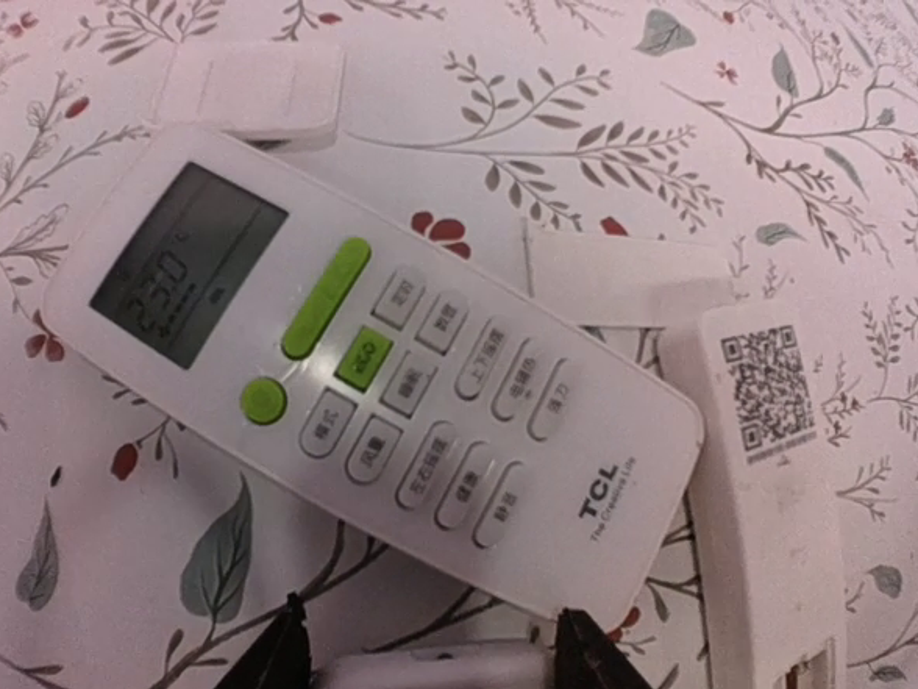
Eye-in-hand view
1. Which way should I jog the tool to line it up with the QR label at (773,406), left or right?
Right.
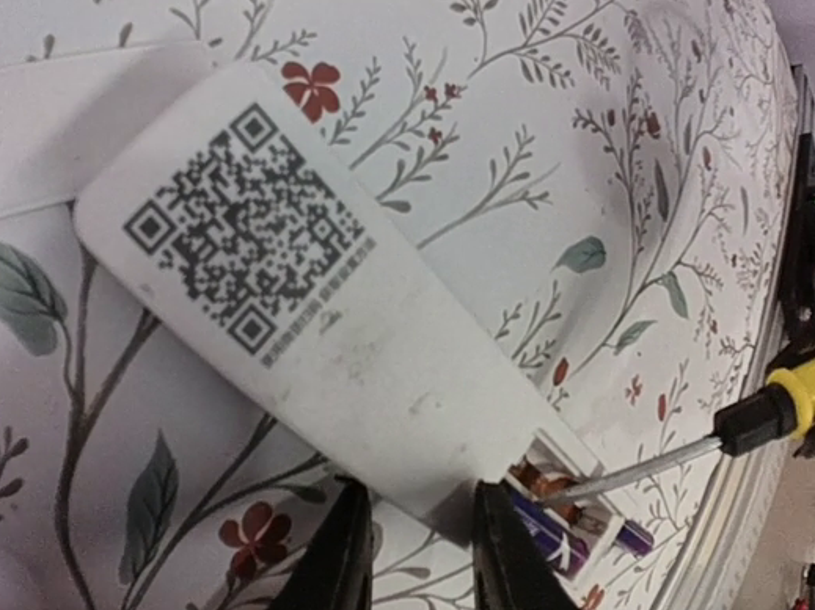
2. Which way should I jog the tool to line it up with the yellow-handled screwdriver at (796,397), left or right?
Right.
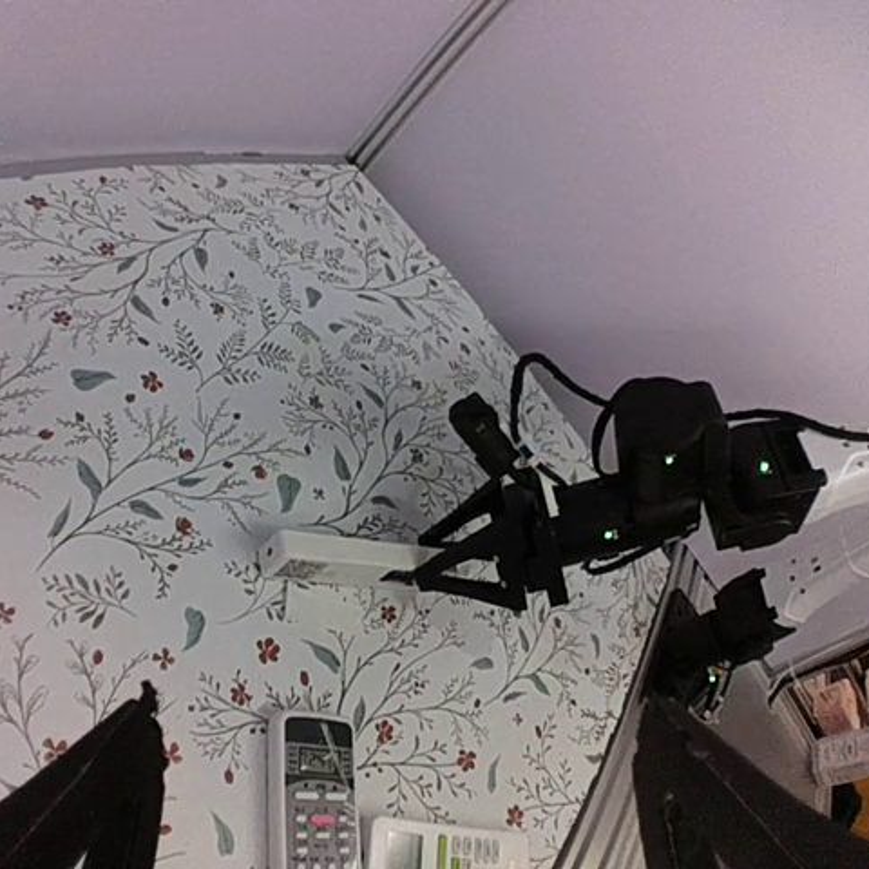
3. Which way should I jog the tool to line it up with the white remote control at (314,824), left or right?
Left.
